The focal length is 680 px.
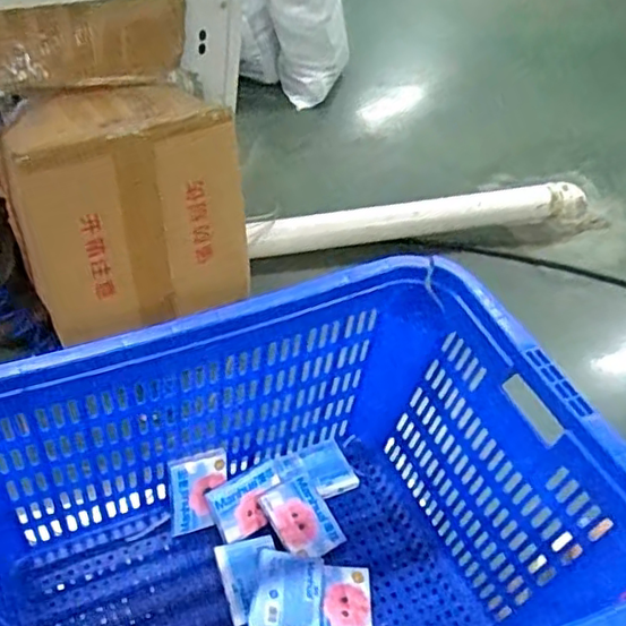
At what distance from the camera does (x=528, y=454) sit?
0.905m

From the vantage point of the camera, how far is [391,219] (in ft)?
8.884

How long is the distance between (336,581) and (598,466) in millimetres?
399

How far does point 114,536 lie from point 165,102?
131.4cm

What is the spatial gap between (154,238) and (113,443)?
1.038 metres

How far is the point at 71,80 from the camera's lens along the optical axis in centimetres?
194.5

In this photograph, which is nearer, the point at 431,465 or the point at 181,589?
the point at 181,589

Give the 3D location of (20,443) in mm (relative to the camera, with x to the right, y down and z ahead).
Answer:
(-368, 162, 812)

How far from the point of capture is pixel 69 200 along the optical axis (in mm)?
1714

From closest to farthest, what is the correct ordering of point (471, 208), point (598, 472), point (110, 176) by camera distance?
point (598, 472), point (110, 176), point (471, 208)

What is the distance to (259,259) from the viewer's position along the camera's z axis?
2528 millimetres

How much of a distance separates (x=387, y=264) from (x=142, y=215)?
3.344 ft

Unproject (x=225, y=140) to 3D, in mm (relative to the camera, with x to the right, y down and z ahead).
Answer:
(-247, -474, 1945)

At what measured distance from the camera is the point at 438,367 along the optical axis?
1048mm

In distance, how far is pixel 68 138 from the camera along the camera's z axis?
1753mm

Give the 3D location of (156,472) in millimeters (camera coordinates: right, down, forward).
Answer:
(-236, 241, 997)

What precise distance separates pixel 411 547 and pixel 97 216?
1.159m

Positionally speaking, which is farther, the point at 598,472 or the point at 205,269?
the point at 205,269

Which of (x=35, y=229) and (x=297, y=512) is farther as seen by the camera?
(x=35, y=229)

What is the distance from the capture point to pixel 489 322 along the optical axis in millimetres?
945

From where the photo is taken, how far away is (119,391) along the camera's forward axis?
0.829 m

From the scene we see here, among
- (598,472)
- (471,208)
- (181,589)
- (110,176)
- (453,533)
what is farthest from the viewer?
(471,208)

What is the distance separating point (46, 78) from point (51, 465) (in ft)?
4.693
